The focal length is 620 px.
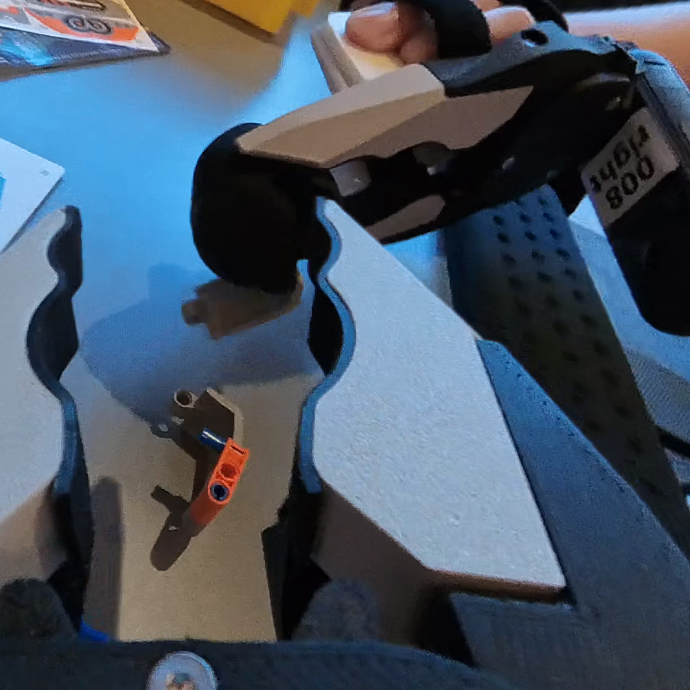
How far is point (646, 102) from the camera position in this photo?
9.99 inches

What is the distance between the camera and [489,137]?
0.242m

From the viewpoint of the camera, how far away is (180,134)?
0.332 m

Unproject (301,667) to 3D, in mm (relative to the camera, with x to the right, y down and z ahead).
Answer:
(-5, 26, 56)

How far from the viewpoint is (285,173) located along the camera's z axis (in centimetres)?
18.4

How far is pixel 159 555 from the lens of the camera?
0.189 m

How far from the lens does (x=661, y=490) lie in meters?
0.318

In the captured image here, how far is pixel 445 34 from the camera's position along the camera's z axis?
202mm

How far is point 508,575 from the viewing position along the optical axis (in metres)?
0.071

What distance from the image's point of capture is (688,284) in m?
0.241
